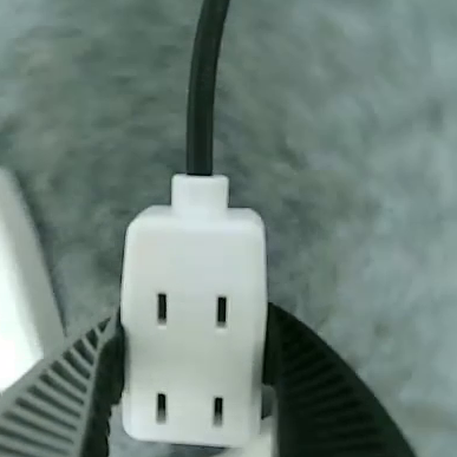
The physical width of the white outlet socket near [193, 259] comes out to 30 millimeters.
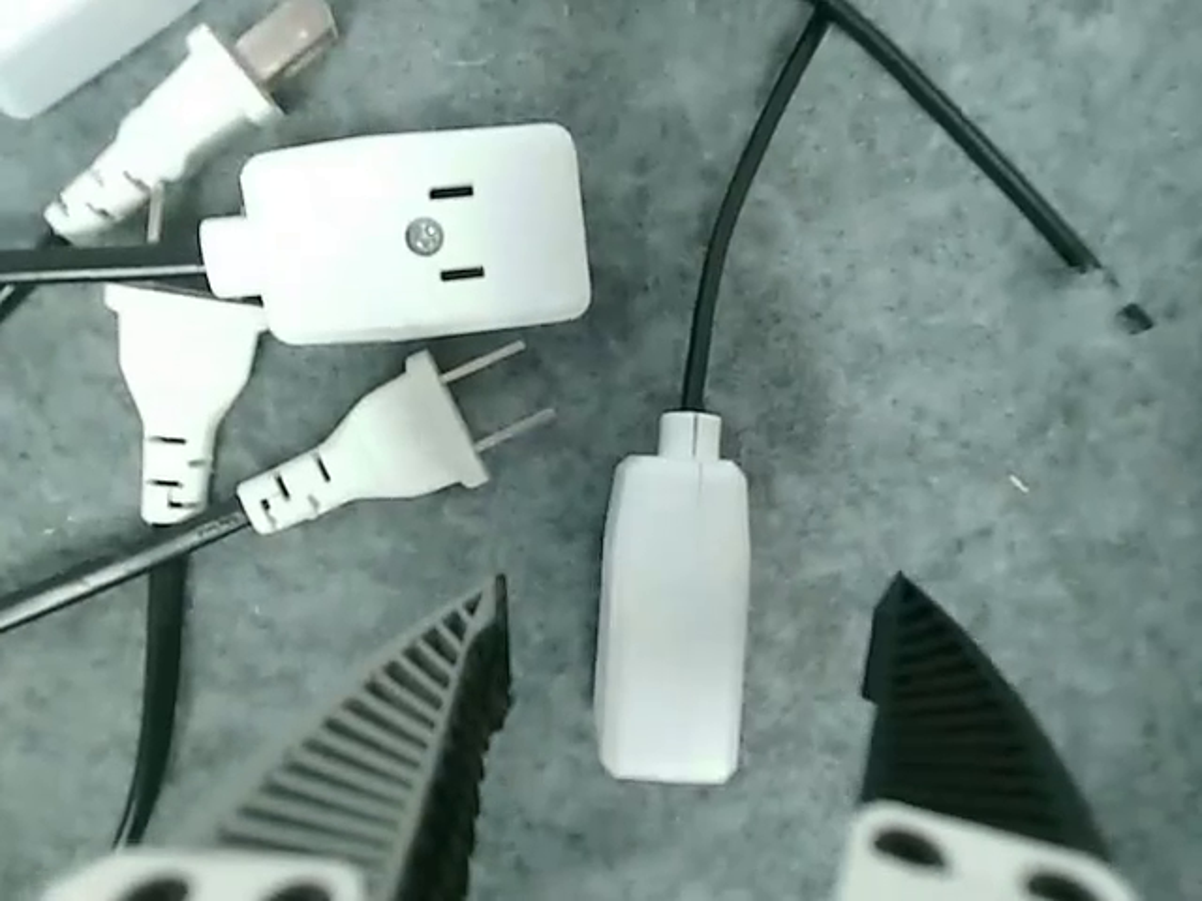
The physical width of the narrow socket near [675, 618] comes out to 24 millimeters.
